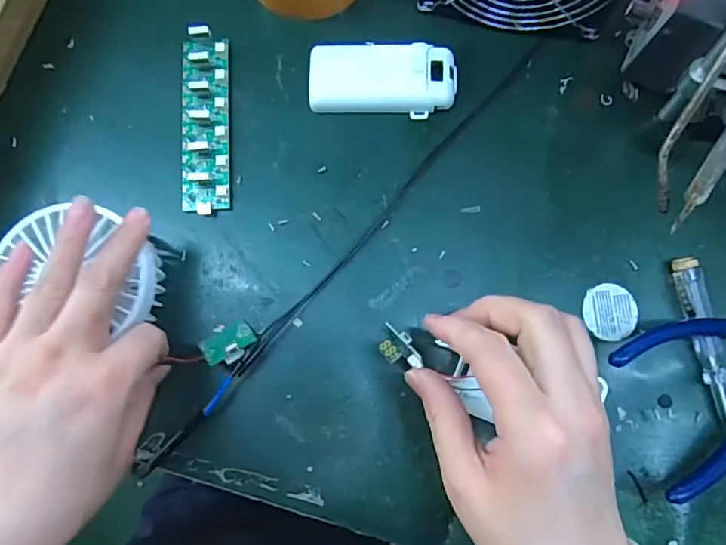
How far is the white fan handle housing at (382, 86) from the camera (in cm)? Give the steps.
Endpoints: (308, 81), (457, 81)
Physical size ~ 9.7 cm
Apparent size = 457 - 308 = 149 px
Focal length ~ 530 px
Distance = focal length * physical size / apparent size = 530 * 9.7 / 149 = 34.5 cm
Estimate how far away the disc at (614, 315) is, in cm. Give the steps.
Endpoints: (611, 282), (611, 342)
Physical size ~ 3.6 cm
Apparent size = 342 - 282 = 60 px
Distance = focal length * physical size / apparent size = 530 * 3.6 / 60 = 31.8 cm
